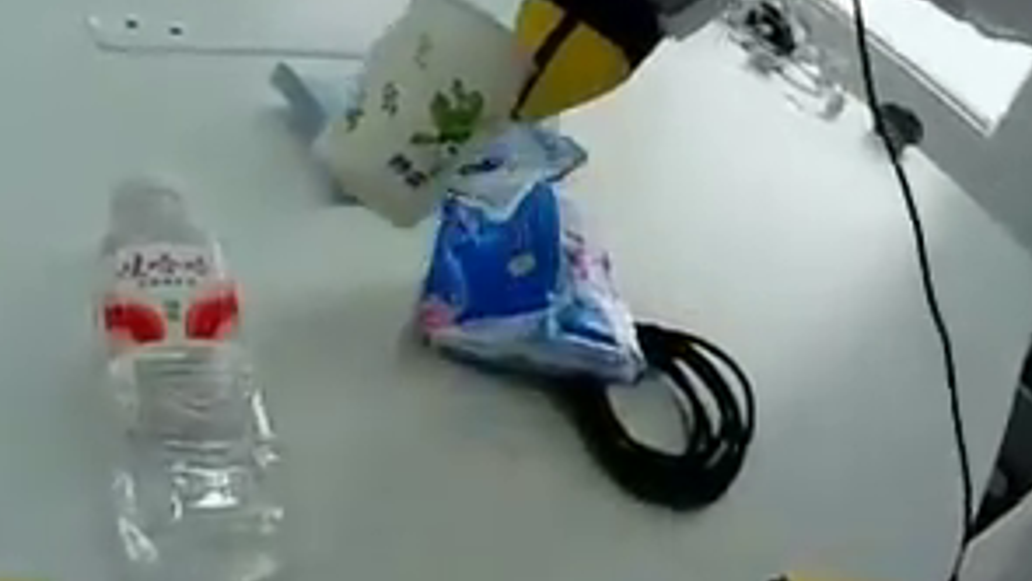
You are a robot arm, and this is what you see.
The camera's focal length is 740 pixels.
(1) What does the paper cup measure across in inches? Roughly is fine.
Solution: 2
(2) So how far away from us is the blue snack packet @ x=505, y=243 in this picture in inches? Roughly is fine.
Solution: 16
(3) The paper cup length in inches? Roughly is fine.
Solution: 3
